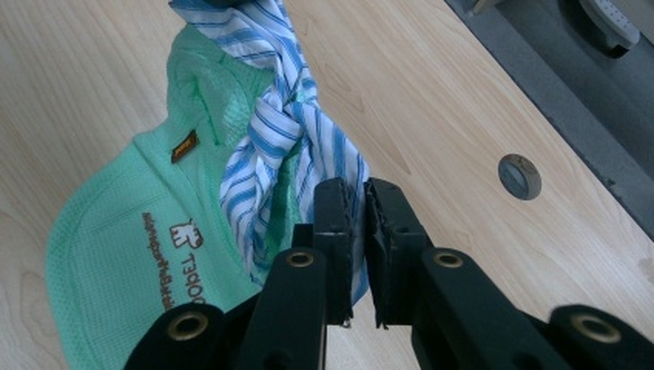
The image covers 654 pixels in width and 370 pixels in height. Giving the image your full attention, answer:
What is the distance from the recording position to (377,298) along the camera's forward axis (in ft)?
0.261

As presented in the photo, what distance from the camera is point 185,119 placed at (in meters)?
0.198

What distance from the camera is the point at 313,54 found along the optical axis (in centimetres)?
32.3

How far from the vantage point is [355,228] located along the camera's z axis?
9.0 centimetres

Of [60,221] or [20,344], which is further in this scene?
[60,221]

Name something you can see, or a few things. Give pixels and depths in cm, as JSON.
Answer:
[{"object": "knot", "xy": [286, 111], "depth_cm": 10.3}]

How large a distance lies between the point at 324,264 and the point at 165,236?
7.98 inches

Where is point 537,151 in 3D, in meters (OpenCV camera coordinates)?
(0.217, -0.034, 0.342)

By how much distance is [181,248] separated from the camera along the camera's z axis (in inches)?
9.16

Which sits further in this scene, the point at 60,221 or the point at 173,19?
the point at 173,19

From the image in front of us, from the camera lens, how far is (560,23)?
1.319 m

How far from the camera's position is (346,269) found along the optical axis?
0.074 meters

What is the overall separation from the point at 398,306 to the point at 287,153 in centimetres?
5.6

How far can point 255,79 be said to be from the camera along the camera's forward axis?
0.125 meters

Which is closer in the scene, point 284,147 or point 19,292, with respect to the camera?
point 284,147

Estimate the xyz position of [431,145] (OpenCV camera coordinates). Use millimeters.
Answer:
(99, -37, 316)

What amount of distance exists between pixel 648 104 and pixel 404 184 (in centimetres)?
152.8

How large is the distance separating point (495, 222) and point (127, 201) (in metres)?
0.302
